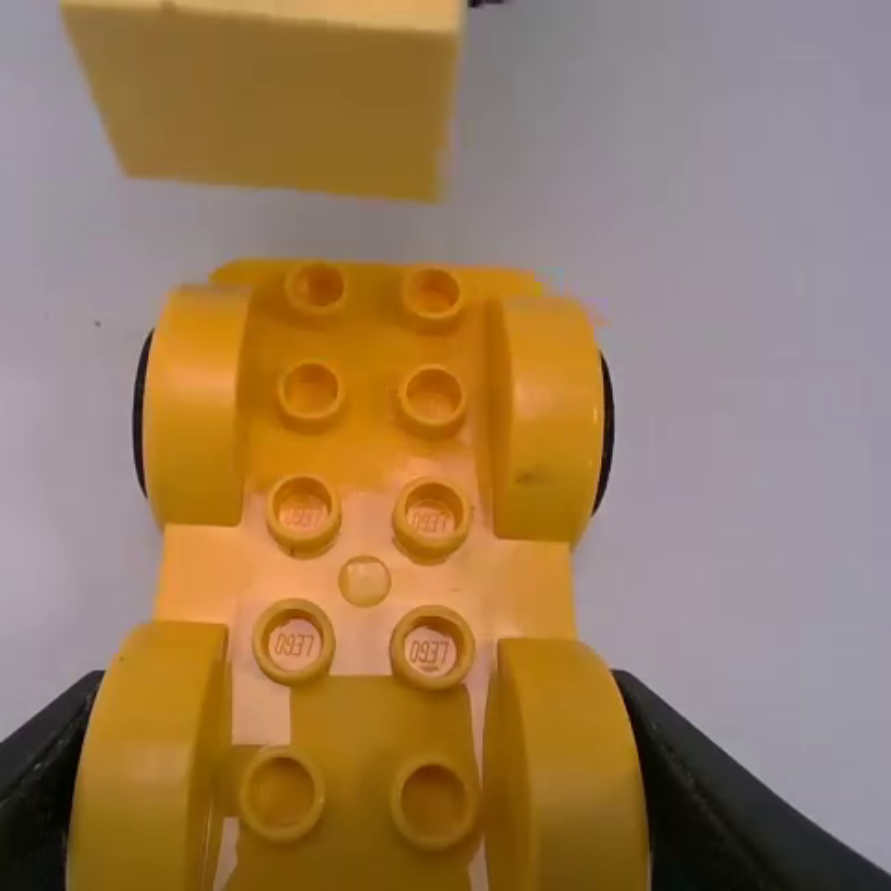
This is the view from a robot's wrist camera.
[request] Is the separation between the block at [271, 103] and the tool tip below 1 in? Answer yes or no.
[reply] No
